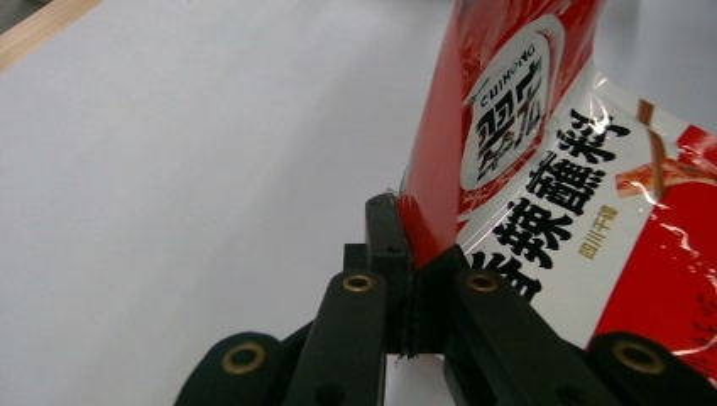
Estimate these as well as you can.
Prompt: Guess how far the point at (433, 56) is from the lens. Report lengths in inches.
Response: 9.2 in

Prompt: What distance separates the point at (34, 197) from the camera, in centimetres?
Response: 19.2 cm

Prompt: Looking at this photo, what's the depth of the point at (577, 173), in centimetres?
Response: 16.8 cm

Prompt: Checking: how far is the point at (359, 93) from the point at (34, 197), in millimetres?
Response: 185 mm

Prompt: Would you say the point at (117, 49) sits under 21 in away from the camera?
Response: yes

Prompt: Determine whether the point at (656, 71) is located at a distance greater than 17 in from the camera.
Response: no

